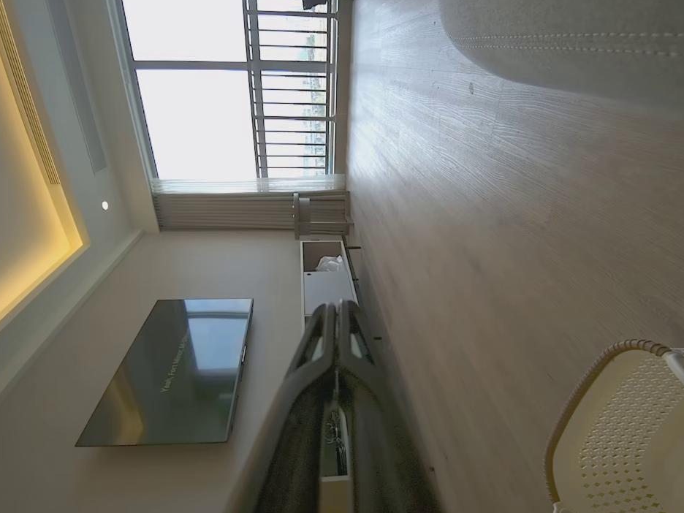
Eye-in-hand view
How much greater is the camera distance to the surface at (133, 406) than to the surface at (590, 433)? Use feet.
Answer: 4.6
For this image, determine the depth of the surface at (186, 405). Use feet.
Answer: 6.0
What is the distance between the surface at (258, 242) and the surface at (180, 356), measured point to point? Use feet.
Answer: 4.6
Measure how much further back the surface at (180, 356) is relative to the surface at (552, 293). Use feet.
Answer: 4.6
what's the gap in depth from the surface at (261, 349) to the surface at (258, 242)
Use feet.
Answer: 3.6
